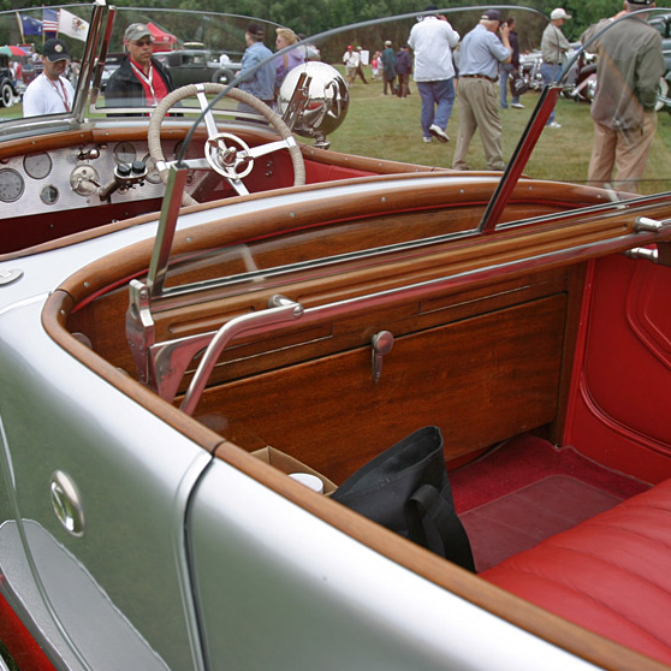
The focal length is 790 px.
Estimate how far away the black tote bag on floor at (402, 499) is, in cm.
117.3
